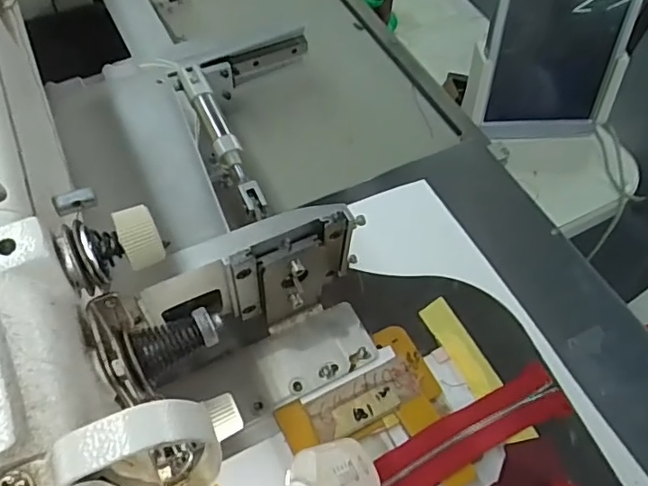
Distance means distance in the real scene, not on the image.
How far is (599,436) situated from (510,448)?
0.065m

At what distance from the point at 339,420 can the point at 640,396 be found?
0.755ft

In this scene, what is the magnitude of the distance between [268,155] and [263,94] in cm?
7.8

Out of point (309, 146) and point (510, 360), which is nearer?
point (510, 360)

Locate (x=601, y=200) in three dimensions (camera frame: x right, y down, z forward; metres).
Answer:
(0.339, -0.052, 0.681)

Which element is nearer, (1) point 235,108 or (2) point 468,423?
(2) point 468,423

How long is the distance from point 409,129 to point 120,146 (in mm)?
292

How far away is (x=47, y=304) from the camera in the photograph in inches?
6.06

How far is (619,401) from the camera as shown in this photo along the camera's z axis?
1.354 feet

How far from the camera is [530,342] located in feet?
1.391

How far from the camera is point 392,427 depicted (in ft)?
1.248

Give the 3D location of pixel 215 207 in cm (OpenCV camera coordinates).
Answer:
(-7.4, -2.4, 36.7)

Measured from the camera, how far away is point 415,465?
36.1 cm

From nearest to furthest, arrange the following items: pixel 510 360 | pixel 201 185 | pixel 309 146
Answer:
pixel 201 185 → pixel 510 360 → pixel 309 146

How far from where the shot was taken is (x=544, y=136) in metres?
0.675

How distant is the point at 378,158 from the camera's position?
1.705 feet

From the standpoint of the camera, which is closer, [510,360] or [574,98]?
[510,360]

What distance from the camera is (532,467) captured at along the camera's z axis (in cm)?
37.3

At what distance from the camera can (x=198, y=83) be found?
0.405 meters

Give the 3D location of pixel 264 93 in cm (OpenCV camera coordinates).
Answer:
(-6.1, -15.2, 55.1)

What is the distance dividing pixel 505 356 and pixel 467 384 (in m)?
0.040

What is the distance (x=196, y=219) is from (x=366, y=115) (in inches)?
10.14

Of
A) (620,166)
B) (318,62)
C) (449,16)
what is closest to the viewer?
(318,62)
